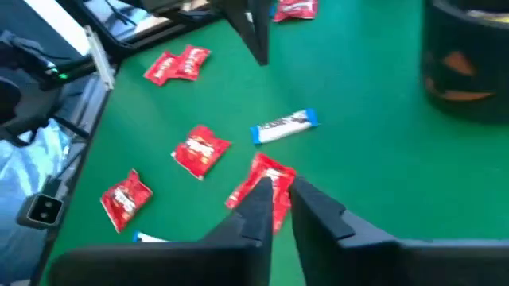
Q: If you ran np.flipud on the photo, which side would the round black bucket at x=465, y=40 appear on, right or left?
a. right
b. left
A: a
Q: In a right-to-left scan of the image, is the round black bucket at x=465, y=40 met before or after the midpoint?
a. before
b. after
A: a
